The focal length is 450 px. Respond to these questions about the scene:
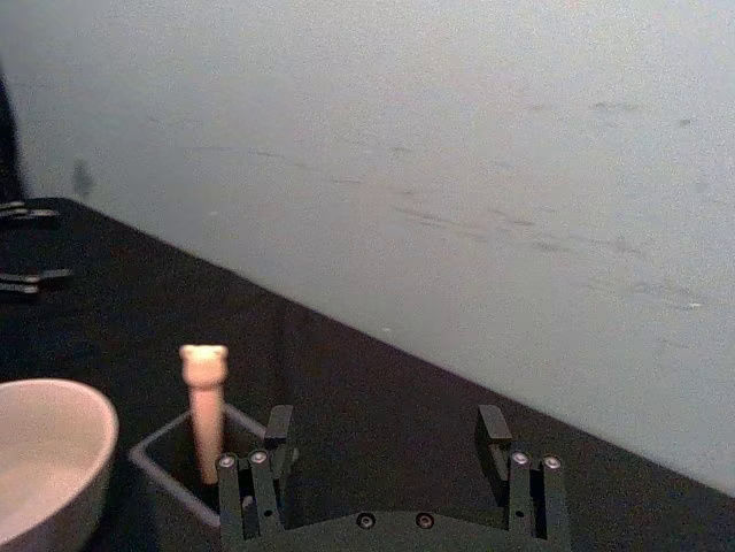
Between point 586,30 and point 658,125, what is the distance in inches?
3.47

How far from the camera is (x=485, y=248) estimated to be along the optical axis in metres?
0.434

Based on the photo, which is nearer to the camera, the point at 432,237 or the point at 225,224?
the point at 432,237

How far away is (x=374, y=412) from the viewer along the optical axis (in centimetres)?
43.3

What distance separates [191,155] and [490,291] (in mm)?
439

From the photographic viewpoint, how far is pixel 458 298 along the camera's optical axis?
468mm

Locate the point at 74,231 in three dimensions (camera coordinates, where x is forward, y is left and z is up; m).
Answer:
(0.706, 0.457, 0.070)

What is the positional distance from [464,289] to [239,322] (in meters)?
0.265

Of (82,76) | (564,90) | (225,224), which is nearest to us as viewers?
(564,90)

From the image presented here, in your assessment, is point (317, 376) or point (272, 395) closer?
point (272, 395)

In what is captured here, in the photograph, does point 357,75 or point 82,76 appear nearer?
point 357,75

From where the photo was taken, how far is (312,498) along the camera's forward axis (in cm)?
35.1

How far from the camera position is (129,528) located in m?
0.306

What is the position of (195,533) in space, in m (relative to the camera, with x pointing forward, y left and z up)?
(0.204, 0.077, -0.117)

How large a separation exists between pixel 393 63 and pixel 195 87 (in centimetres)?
28.5

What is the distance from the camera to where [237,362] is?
0.475 meters

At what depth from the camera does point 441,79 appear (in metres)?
0.402

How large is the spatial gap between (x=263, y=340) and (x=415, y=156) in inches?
10.24

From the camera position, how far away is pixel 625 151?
34.4cm

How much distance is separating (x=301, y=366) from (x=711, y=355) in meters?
0.368

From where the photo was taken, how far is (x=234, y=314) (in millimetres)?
550

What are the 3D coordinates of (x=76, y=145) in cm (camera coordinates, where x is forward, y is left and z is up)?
(76.2, 49.0, 22.2)

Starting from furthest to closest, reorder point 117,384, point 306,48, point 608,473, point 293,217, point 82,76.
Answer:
point 82,76 → point 293,217 → point 306,48 → point 117,384 → point 608,473
